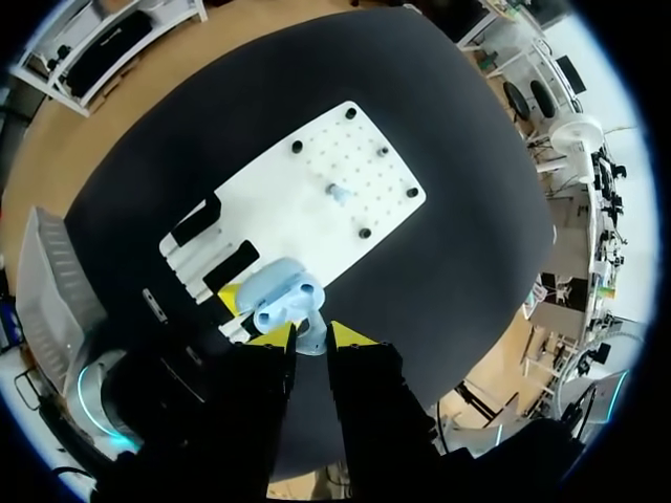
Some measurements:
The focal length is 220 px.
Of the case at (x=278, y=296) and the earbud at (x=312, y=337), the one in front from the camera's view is the earbud.
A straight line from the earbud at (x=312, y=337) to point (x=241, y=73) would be 319 mm long.
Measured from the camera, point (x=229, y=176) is 226 mm away.
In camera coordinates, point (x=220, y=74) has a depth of 216 mm.
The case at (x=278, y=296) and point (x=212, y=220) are 125 mm apart.
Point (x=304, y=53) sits 230 mm from the camera.
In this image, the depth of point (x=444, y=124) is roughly 264 mm.
